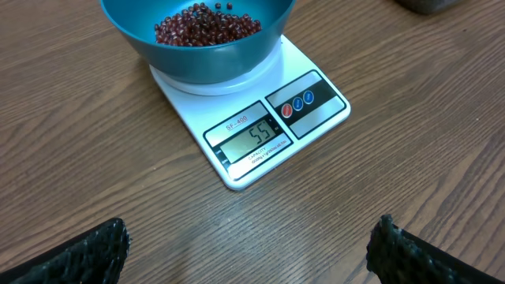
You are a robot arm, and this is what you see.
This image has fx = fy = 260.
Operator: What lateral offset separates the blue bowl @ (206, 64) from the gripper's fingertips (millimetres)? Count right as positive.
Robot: -35
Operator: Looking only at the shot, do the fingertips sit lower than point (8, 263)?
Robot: no
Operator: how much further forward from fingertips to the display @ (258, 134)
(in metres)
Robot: 0.151
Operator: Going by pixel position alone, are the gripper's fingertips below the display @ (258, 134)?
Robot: yes
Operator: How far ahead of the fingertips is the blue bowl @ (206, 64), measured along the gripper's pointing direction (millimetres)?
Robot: 130
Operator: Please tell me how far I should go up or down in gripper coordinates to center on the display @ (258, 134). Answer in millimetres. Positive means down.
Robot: 28
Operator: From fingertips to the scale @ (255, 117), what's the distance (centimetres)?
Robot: 16.5
